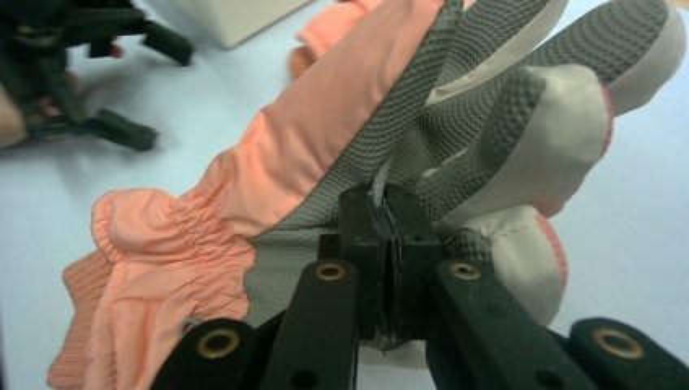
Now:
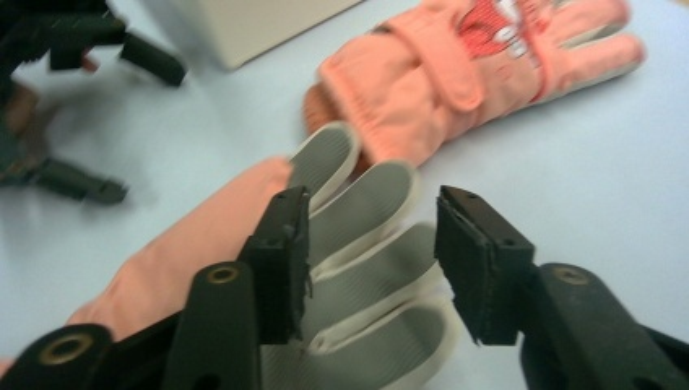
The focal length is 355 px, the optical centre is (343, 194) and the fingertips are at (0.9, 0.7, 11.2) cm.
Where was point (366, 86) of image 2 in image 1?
[332, 36]
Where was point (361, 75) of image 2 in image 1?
[329, 30]
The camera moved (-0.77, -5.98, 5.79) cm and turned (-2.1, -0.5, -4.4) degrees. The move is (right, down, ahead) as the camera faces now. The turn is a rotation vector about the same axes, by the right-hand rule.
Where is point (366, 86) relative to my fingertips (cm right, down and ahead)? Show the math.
Same point in image 1: (332, 36)
Lens distortion: small
With the camera's turn undone = (332, 36) rotated by (2.1, 0.5, 4.4) degrees = (348, 20)
Disparity in y = 20 - 86 = -66 px
Pixels from centre = 20 - 194 = -174 px
Depth = (focal length × move down - pixels from centre × move ahead) / disparity = (355 × (-5.98) - (-174) × 5.79) / (-66) = (-2122.9 - (-1007.46)) / (-66) = -1115.44 / (-66) = 16.9 cm
Right of the camera = (x - centre x) × depth / focal length = (366 - 343) × 16.9 / 355 = 1.1 cm
Down from the camera = (y - centre y) × depth / focal length = (86 - 194) × 16.9 / 355 = -5.1 cm
Offset = (right, down, depth) - fingertips = (1.1, -5.1, 16.9) - (0.9, 0.7, 11.2) = (0.2, -5.8, 5.7) cm
Between the fingers? no
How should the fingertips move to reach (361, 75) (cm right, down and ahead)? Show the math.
Same point in image 1: (329, 30)
Lens distortion: small
With the camera's turn undone = (329, 30) rotated by (2.1, 0.5, 4.4) degrees = (345, 13)
Disparity in y = 13 - 75 = -62 px
Pixels from centre = 13 - 194 = -181 px
Depth = (focal length × move down - pixels from centre × move ahead) / disparity = (355 × (-5.98) - (-181) × 5.79) / (-62) = (-2122.9 - (-1047.99)) / (-62) = -1074.91 / (-62) = 17.3 cm
Right of the camera = (x - centre x) × depth / focal length = (361 - 343) × 17.3 / 355 = 0.9 cm
Down from the camera = (y - centre y) × depth / focal length = (75 - 194) × 17.3 / 355 = -5.8 cm
Offset = (right, down, depth) - fingertips = (0.9, -5.8, 17.3) - (0.9, 0.7, 11.2) = (0.0, -6.5, 6.1) cm
Between the fingers? no
